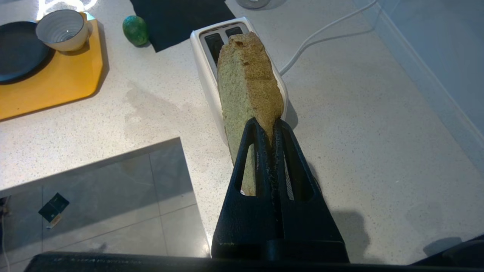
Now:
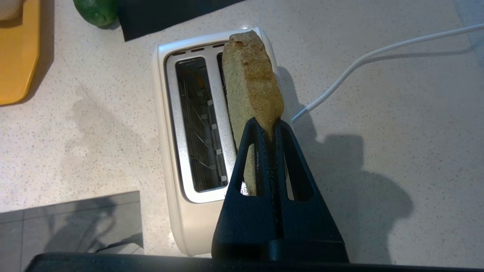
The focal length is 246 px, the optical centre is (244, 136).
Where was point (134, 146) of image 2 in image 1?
[172, 111]
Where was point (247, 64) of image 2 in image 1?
moved
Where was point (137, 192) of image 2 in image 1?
[179, 137]
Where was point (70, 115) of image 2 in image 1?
[125, 99]
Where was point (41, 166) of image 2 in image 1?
[110, 132]
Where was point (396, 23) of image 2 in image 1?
[325, 21]
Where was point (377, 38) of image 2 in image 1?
[315, 30]
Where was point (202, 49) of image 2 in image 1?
[217, 29]
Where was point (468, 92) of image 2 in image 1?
[376, 52]
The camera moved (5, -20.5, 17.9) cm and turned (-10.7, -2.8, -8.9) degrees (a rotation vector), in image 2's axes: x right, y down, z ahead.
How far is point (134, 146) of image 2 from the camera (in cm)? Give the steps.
In image 1: (172, 111)
Lens distortion: small
Corrected for the turn = (172, 111) rotated by (10.7, 2.8, 8.9) degrees = (191, 54)
Disparity in y = 54 - 146 = -92 px
Pixels from centre = 54 - 136 = -82 px
Depth = (focal length * move down - pixels from centre * move ahead) / disparity = (246 * (-20.5) - (-82) * 17.9) / (-92) = (-5043 - (-1467.8)) / (-92) = -3575.2 / (-92) = 38.9 cm
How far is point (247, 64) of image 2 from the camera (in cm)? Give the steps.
In image 1: it moved, so can't triangulate
Depth by eye ~ 10.8 cm
